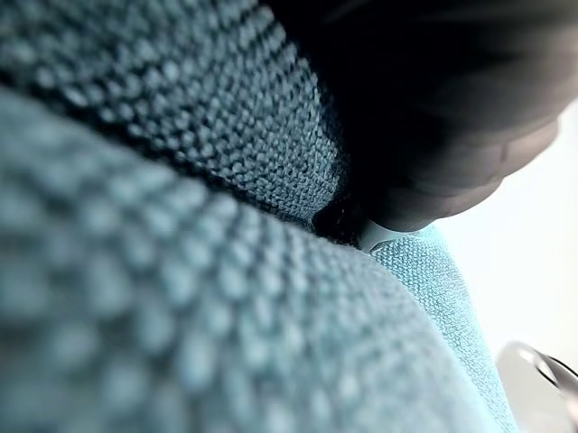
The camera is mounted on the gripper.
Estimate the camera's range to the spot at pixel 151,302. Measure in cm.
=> 4.0cm
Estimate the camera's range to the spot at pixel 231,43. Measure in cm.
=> 4.7cm
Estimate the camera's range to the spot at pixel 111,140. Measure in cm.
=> 4.5cm
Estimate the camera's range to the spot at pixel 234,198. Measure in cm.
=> 6.0cm
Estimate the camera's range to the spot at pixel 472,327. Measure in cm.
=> 10.3cm
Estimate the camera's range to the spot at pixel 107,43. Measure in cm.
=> 4.0cm
